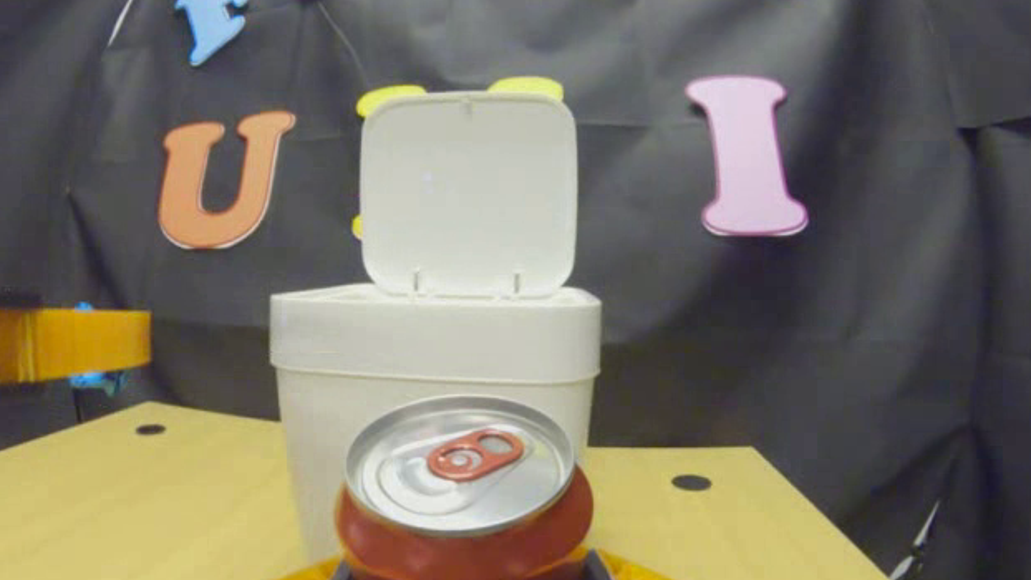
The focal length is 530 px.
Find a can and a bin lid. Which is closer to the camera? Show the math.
Can: pixel (461, 517), depth ≈ 10.2 cm
Bin lid: pixel (468, 153), depth ≈ 43.8 cm
Compare the depths: 10.2 < 43.8
Answer: can
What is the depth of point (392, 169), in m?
0.450
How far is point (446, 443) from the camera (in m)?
0.121
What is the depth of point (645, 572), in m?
0.119
